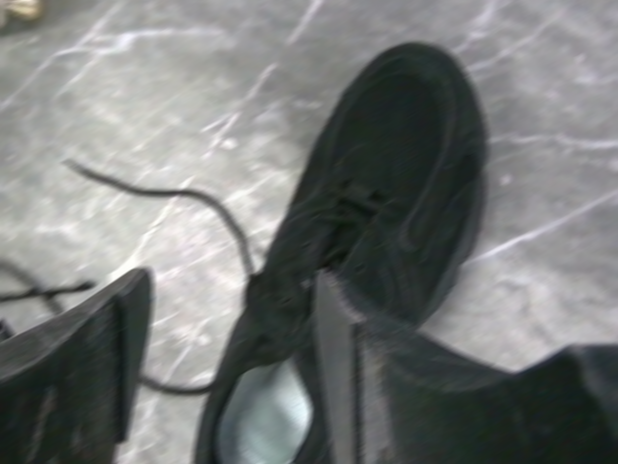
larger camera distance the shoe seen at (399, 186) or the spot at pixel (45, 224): spot at pixel (45, 224)
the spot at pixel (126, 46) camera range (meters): 0.365
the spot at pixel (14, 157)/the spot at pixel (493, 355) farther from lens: spot at pixel (14, 157)
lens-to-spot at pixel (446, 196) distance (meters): 0.259
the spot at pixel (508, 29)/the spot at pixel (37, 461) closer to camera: spot at pixel (37, 461)
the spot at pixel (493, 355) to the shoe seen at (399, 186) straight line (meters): 0.127
